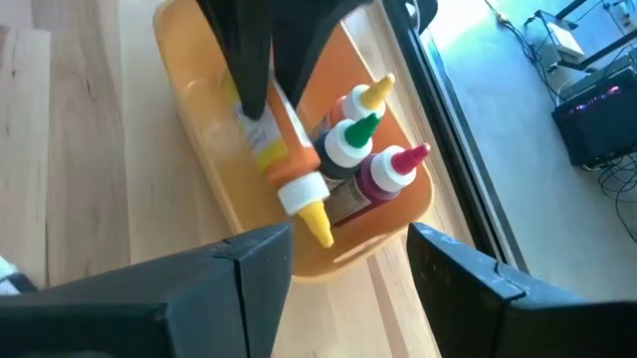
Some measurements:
Input: If a box is put right beside the orange bottle located at 284,153 on its right-hand side in the picture, is it horizontally closer to the white cap located at 390,180 than the orange bottle located at 284,153 is?
(A) no
(B) yes
Output: (B) yes
Input: If the orange bottle located at 284,153 were spun around to face directly away from the white cap located at 390,180, which side of the picture would it be facing, left or right?
(A) right
(B) left
Output: (B) left
